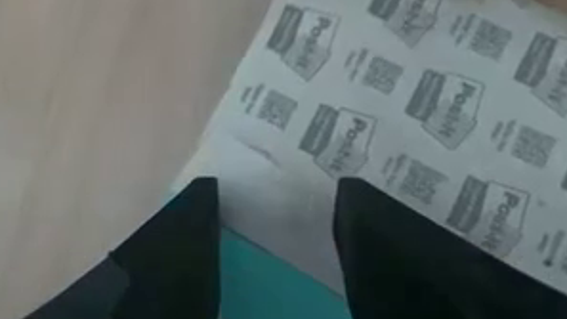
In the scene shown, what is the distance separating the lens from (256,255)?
0.394 ft

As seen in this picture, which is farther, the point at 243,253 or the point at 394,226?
the point at 243,253

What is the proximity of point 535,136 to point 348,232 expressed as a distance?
0.043 m

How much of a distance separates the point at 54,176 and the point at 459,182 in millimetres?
75

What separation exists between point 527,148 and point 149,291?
0.080 metres

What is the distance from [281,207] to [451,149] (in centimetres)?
3.3

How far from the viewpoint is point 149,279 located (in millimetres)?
70

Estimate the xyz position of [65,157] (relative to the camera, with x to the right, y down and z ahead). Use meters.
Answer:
(-0.041, 0.000, 0.113)

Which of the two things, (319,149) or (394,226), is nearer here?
(394,226)

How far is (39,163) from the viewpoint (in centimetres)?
11.3

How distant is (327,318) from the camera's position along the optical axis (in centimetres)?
11.8

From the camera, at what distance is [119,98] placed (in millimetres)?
115

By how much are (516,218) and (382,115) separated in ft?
0.097

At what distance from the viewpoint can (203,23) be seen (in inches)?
4.59

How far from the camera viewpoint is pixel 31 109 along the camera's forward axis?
11.4cm

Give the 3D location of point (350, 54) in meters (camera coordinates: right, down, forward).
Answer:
(0.013, -0.021, 0.121)

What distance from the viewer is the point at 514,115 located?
11.9 cm

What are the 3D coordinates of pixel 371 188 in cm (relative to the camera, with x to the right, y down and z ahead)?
(1.4, 0.4, 10.4)

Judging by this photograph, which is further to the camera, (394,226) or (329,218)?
(329,218)

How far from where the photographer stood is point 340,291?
119 millimetres

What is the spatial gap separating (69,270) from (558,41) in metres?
0.098
